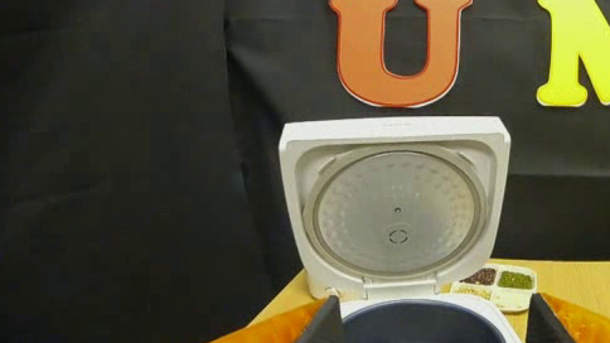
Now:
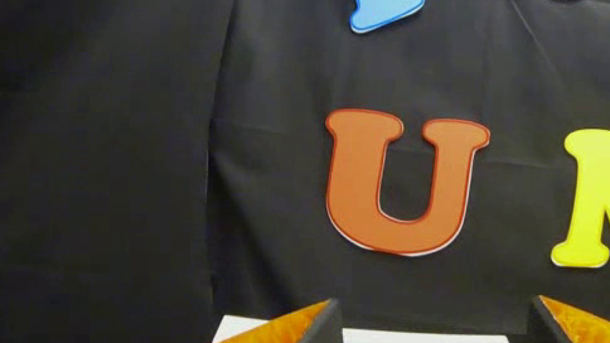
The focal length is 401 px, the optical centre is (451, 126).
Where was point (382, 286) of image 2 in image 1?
hidden
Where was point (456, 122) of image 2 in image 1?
out of view
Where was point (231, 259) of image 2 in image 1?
[259, 141]
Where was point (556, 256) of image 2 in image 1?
[541, 97]
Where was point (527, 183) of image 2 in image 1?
[509, 35]
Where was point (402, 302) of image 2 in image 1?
hidden
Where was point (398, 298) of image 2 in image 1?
hidden
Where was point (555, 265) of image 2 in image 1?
[540, 105]
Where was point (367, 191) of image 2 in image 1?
[372, 55]
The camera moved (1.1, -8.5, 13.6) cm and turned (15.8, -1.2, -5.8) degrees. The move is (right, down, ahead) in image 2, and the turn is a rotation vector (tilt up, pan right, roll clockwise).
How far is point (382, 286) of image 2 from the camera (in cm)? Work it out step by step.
Match in image 1: hidden, so can't triangulate
Estimated depth ≈ 69.3 cm
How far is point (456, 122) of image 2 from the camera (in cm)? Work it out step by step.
Match in image 1: out of view, so can't triangulate
Estimated depth ≈ 73.1 cm
